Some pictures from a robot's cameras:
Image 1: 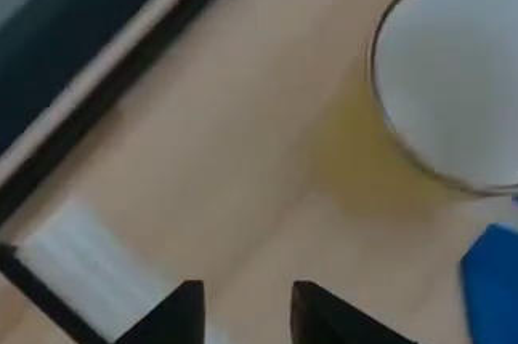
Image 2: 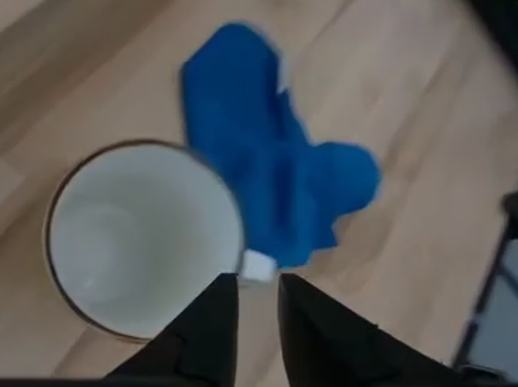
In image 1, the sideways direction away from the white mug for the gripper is left.
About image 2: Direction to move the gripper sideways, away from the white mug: right.
